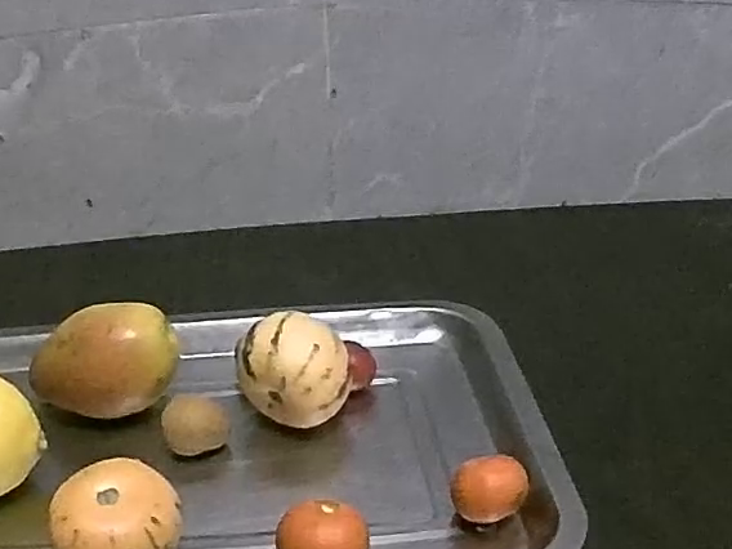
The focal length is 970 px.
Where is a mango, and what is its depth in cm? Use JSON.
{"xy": [103, 358], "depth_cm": 40.4}
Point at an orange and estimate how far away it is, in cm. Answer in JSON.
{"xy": [322, 535], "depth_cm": 32.1}
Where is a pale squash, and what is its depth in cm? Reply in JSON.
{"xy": [116, 520], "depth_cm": 31.0}
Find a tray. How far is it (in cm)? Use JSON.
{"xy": [520, 397], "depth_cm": 40.8}
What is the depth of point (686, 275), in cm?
51.9
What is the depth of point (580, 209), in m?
0.569
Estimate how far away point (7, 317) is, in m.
0.521
